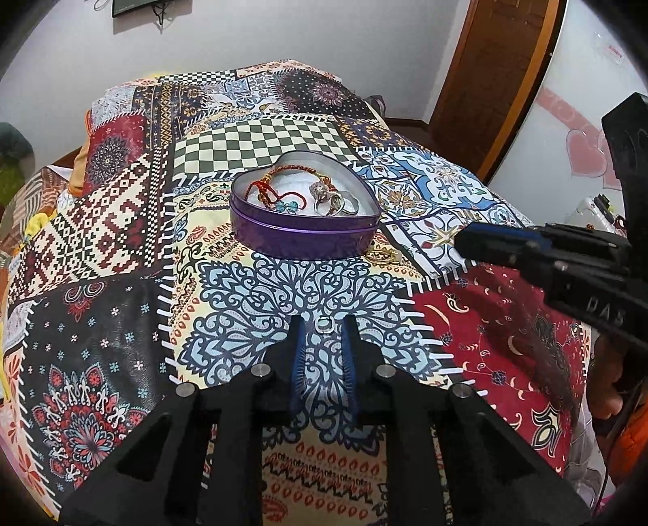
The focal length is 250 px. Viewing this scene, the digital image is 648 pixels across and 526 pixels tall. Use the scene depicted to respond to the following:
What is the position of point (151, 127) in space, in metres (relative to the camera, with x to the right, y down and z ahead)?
(-0.374, -0.288, 0.379)

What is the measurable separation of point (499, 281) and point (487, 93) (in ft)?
6.248

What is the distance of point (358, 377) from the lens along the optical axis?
3.07 inches

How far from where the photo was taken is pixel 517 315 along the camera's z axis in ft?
0.430

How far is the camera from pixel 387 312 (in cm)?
13.6

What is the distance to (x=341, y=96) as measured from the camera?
581mm

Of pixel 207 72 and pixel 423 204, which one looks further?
pixel 207 72

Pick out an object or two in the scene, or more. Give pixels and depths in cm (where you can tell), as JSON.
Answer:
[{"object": "purple heart-shaped tin", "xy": [304, 239], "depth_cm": 14.8}, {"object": "patchwork bedspread", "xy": [101, 324]}, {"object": "small silver ring", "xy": [326, 324]}]

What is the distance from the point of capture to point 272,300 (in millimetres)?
134

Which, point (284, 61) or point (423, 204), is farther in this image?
point (284, 61)

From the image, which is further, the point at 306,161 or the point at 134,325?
the point at 306,161

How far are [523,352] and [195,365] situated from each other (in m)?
0.179

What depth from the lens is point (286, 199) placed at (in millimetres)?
164

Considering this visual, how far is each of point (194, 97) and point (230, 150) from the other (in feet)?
1.187

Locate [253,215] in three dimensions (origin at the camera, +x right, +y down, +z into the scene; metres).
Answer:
(-0.042, -0.027, 0.142)

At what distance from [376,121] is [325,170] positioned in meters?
0.523

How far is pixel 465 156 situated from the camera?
160.5 cm

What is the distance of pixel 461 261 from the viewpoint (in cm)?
17.6
